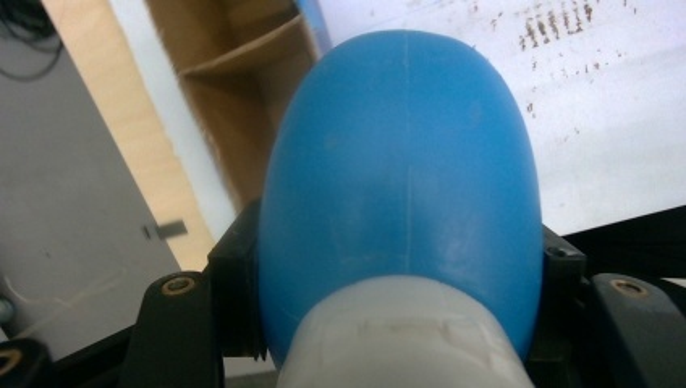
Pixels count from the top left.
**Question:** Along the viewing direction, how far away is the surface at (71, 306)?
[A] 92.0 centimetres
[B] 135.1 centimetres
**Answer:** B

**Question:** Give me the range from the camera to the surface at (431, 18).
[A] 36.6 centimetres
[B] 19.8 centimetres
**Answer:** A

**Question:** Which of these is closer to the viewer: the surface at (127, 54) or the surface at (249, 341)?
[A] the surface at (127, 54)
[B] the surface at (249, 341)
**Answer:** B

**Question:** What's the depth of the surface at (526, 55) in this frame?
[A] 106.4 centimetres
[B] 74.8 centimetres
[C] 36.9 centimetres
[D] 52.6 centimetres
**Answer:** C

